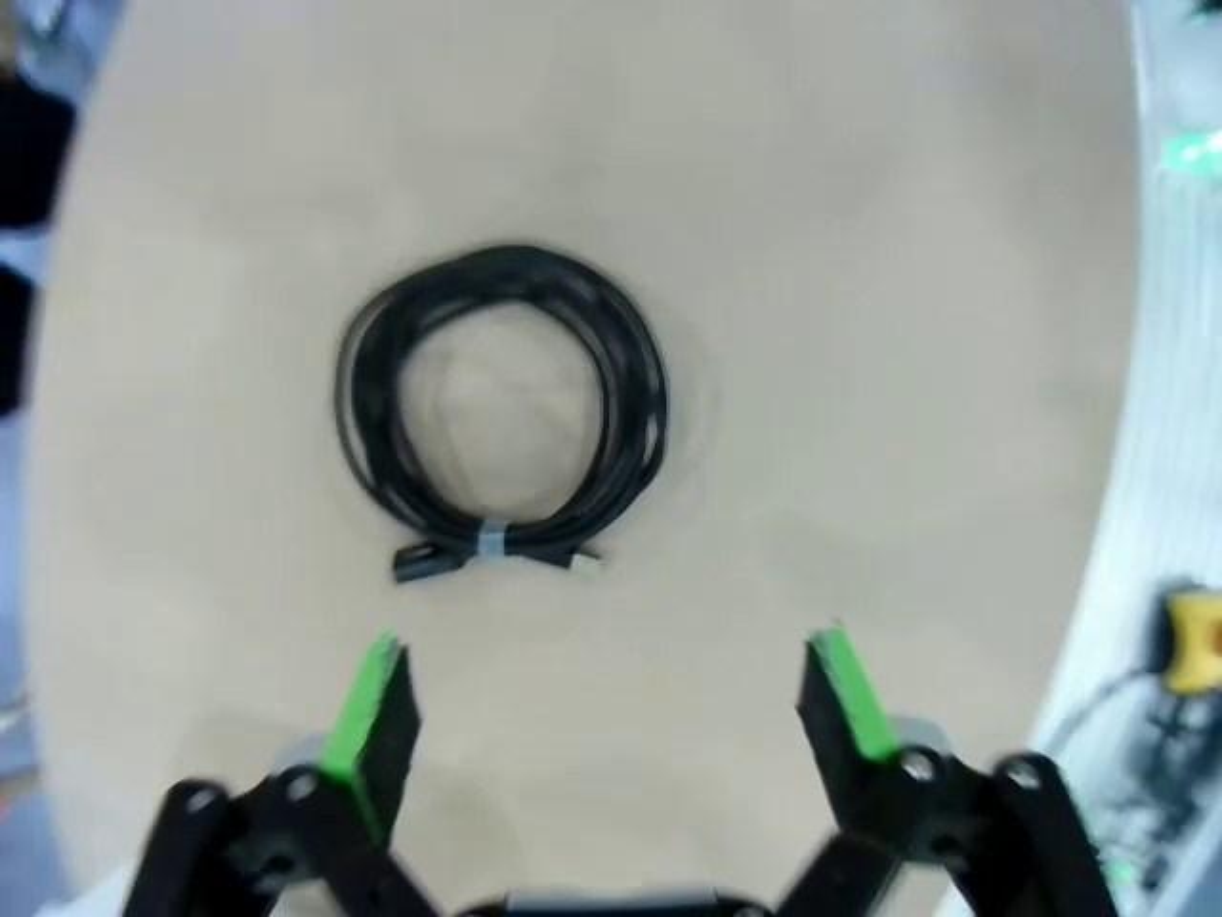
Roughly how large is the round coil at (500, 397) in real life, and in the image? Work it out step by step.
Physical size ≈ 13.0 cm
Edges: (488, 248), (514, 557)
Size in the image = √((514 − 488)² + (557 − 248)²) = 310 px
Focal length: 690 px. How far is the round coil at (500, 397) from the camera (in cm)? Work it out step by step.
Distance from the camera = focal length × physical size ÷ size in the image = 690 × 13.0 ÷ 310 = 28.9 cm
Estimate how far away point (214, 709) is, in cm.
31.7
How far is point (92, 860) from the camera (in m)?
0.337
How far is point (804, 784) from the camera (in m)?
0.326
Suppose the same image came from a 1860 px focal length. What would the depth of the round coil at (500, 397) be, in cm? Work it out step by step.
Distance from the camera = focal length × physical size ÷ size in the image = 1860 × 13.0 ÷ 310 = 78.0 cm
